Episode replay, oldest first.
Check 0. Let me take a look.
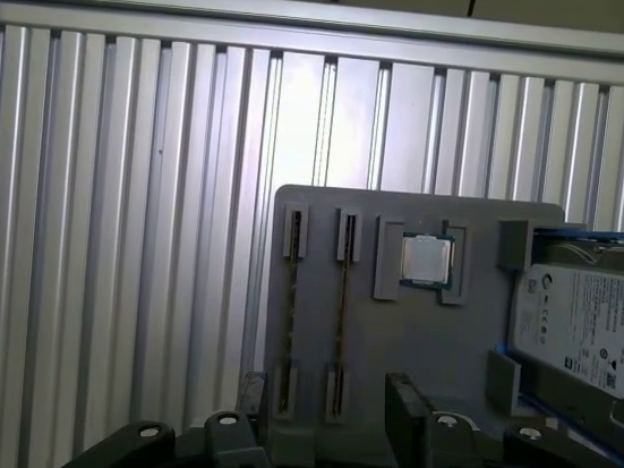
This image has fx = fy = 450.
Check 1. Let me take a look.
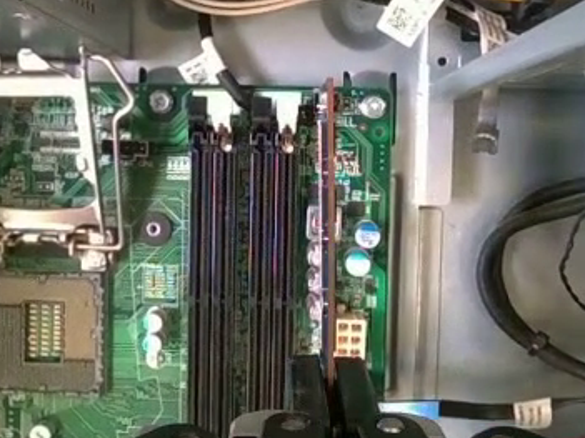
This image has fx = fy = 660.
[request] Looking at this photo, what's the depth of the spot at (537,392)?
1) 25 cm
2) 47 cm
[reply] 1
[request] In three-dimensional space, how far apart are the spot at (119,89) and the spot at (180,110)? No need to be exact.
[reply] 2 cm.
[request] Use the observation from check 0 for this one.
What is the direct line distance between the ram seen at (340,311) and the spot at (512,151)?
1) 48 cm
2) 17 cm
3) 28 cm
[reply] 2
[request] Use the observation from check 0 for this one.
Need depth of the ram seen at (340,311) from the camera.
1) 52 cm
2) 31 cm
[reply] 2
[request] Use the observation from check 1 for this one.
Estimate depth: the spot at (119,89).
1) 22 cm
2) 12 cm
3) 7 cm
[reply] 1
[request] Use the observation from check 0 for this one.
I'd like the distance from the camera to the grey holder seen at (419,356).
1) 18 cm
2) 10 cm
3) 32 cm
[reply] 3
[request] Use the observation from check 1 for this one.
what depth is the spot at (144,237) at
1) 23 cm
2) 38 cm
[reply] 1
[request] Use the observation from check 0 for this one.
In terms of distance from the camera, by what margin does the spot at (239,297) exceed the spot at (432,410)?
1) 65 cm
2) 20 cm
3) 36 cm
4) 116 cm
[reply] 2
